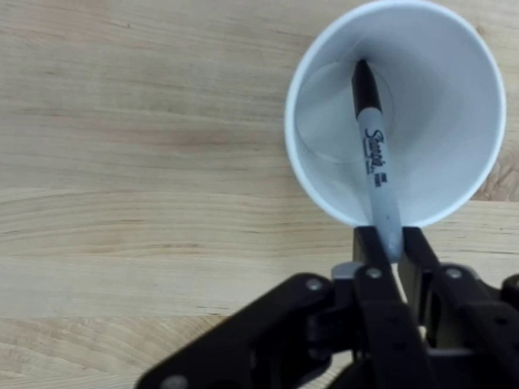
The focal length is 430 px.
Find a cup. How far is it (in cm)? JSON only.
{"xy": [450, 94], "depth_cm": 19.4}
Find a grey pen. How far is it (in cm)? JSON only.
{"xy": [376, 147], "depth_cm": 18.5}
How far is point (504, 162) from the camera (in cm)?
29.6
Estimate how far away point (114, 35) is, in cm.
23.9
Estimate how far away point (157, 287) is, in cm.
28.1
